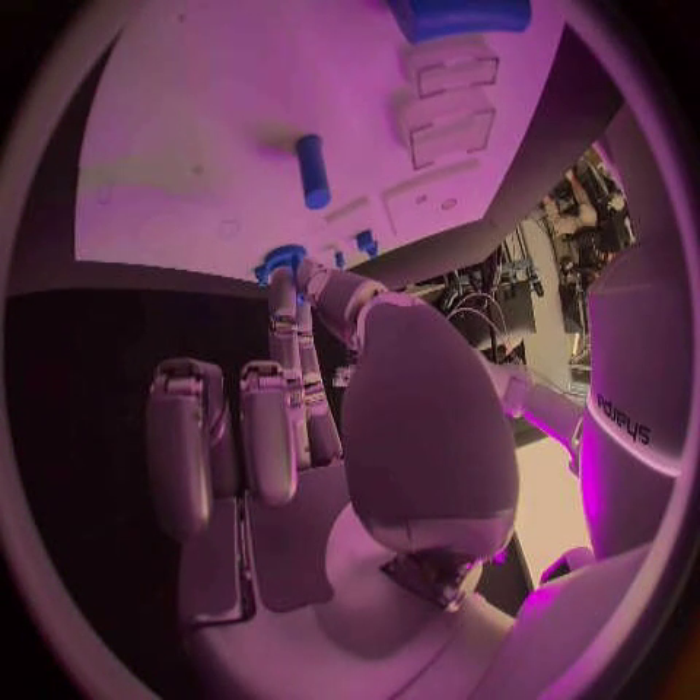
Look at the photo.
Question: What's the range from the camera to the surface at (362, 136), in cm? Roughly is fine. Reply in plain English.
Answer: The surface at (362, 136) lies at roughly 11 cm from the camera.

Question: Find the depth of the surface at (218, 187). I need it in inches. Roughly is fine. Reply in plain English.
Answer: In camera coordinates, the surface at (218, 187) has a depth of 5 in.

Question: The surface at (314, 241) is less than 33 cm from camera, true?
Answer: Yes

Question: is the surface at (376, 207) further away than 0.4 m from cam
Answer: No

